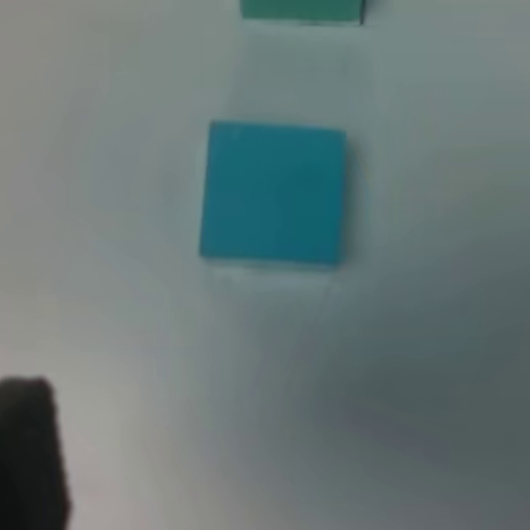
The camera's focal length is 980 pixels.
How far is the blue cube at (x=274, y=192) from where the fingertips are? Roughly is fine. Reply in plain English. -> 16 centimeters.
